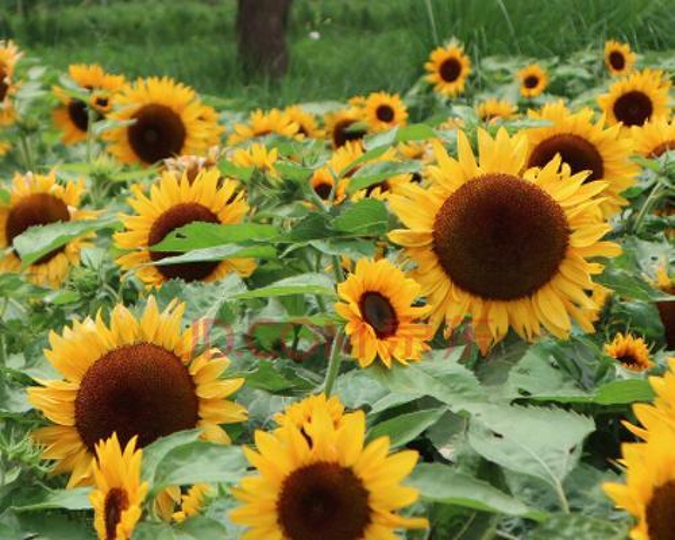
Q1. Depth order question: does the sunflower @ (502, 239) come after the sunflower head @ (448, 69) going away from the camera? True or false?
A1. false

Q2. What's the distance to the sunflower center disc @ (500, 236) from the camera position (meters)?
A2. 1.243 m

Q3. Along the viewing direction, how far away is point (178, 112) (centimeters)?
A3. 223.2 cm

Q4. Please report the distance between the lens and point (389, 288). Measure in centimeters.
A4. 118.6 cm

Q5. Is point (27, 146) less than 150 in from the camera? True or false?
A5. true

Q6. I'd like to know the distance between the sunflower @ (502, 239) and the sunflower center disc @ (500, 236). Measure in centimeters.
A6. 0.3 cm

